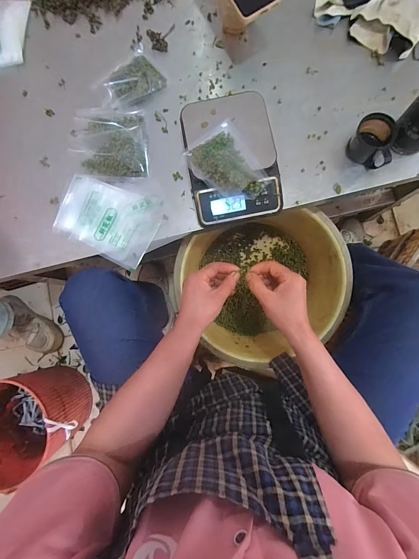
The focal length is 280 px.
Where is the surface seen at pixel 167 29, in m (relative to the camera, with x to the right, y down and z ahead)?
(-0.085, -0.510, 0.572)

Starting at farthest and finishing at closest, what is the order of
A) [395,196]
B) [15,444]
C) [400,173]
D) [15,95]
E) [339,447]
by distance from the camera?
1. [15,444]
2. [395,196]
3. [15,95]
4. [400,173]
5. [339,447]

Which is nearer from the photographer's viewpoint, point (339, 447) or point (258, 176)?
point (339, 447)

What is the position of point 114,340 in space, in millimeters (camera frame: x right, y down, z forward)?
(-153, 98, 450)

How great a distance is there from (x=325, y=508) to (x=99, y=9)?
89.8 cm

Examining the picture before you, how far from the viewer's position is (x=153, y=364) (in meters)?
0.403

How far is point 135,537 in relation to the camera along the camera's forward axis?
0.212 meters

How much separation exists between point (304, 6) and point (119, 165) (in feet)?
1.600

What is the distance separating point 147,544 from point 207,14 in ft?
2.703

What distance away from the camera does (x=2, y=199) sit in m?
0.548

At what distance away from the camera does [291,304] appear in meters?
0.408

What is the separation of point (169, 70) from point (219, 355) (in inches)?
23.28

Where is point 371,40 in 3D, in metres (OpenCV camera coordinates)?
(0.311, -0.459, 0.539)

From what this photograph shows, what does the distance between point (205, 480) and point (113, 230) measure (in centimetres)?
42.0

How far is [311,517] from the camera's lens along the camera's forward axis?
226mm

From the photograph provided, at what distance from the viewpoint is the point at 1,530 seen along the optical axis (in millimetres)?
241

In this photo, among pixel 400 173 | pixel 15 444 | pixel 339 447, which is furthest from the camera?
pixel 15 444

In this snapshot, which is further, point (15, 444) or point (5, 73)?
point (15, 444)

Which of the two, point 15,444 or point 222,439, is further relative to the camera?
point 15,444

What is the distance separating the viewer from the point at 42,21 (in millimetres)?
582

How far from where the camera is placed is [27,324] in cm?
90.3

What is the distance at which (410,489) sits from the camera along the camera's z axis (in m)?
0.289

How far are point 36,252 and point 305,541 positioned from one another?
57.4 cm
